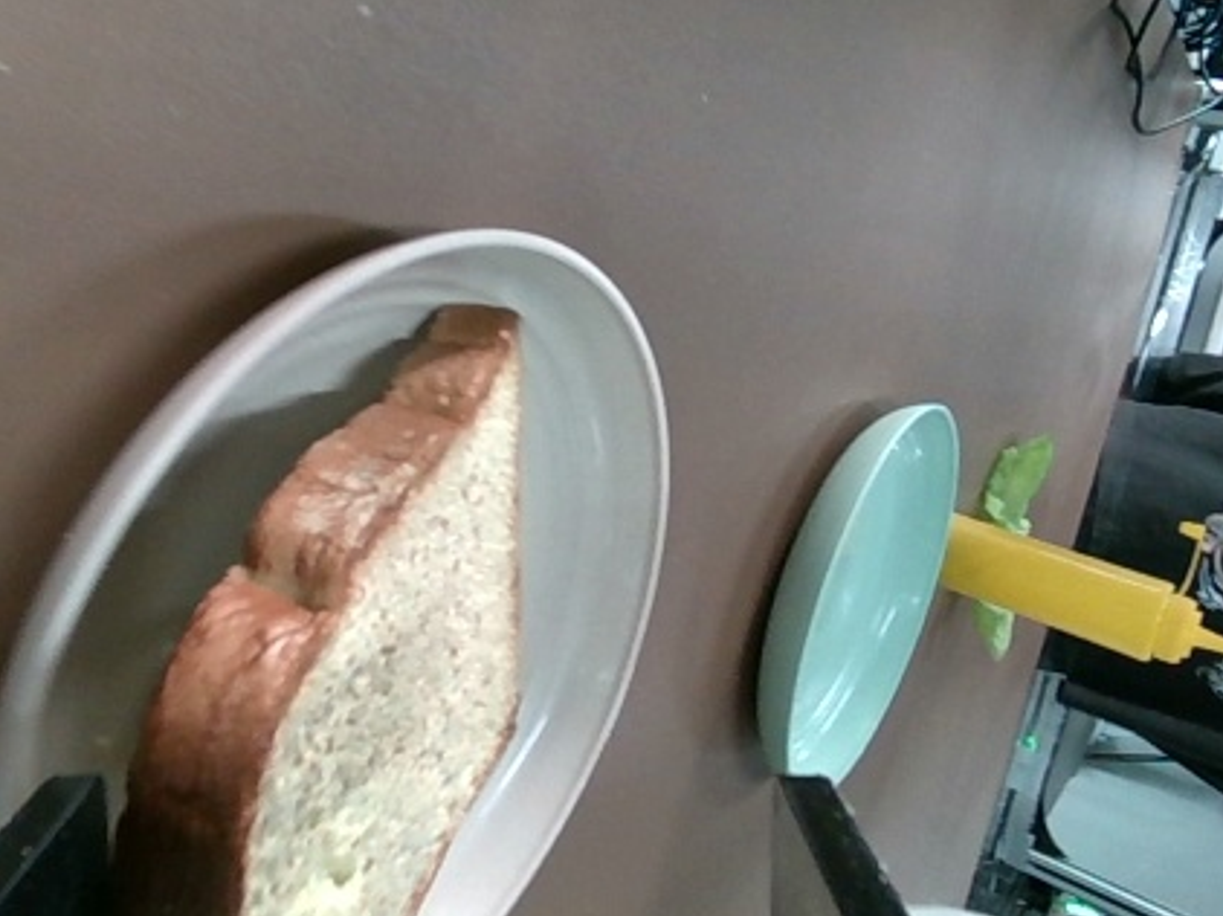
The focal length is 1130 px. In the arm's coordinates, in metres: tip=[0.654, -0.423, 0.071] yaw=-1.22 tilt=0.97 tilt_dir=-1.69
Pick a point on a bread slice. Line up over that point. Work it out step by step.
Bread slice: at (328, 720)
Where the gripper would land: (367, 748)
Offset right in the picture ~ -0.010 m
Offset up in the picture ~ 0.014 m
Picture right, in the arm's axes = (cos(yaw), sin(yaw)) = (cos(-1.22), sin(-1.22)) = (0.344, -0.939)
Picture up, in the arm's axes = (-sin(yaw), cos(yaw)) = (0.939, 0.344)
Move = offset right * picture right + offset up * picture up = -0.010 * (0.344, -0.939) + 0.014 * (0.939, 0.344) = (0.010, 0.014) m
Target = tip + move = (0.654, -0.423) + (0.010, 0.014) = (0.664, -0.409) m
Length of the move = sqrt(0.010**2 + 0.014**2) = 0.017 m
Lined up to begin with (within 0.02 m)? 0.017 < 0.02, so yes
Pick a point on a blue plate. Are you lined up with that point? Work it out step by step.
Blue plate: at (859, 584)
Where the gripper would land: (367, 748)
Offset right in the picture ~ 0.380 m
Offset up in the picture ~ -0.227 m, after correcting for the viewing angle (in raw pixels, the point is above the landing spot)
Picture right, in the arm's axes = (cos(yaw), sin(yaw)) = (cos(-1.22), sin(-1.22)) = (0.344, -0.939)
Picture up, in the arm's axes = (-sin(yaw), cos(yaw)) = (0.939, 0.344)
Move = offset right * picture right + offset up * picture up = 0.380 * (0.344, -0.939) + (-0.227) * (0.939, 0.344) = (-0.082, -0.435) m
Target = tip + move = (0.654, -0.423) + (-0.082, -0.435) = (0.572, -0.858) m
Length of the move = sqrt((-0.082)**2 + (-0.435)**2) = 0.443 m
Lined up (within 0.02 m)? 0.443 >= 0.02, so no
